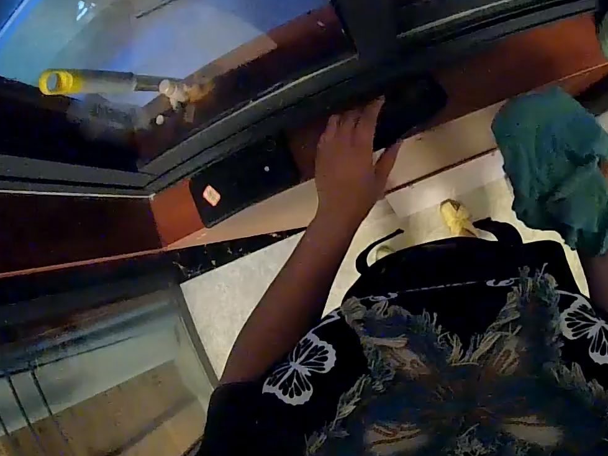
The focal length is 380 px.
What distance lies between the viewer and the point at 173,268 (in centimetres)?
164.6

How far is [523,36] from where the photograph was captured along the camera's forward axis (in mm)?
393

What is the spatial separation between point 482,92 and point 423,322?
348 mm

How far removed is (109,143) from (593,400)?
0.649 metres

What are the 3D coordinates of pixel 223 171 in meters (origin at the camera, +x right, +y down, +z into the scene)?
(-0.116, -0.077, 0.529)

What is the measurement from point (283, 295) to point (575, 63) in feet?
1.634

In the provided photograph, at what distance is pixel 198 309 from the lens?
1.743 metres

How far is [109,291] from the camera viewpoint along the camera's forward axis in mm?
1402

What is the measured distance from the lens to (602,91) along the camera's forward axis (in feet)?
1.476

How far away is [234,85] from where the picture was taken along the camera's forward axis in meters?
0.535

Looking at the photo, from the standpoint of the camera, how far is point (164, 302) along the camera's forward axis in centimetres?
163.9

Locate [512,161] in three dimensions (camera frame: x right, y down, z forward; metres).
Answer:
(0.233, -0.074, 0.379)

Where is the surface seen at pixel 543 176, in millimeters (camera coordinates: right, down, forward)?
(262, -55, 359)

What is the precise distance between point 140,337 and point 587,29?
1.829m

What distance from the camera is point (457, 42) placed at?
0.409 m

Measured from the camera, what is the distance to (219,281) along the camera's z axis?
169.4 cm
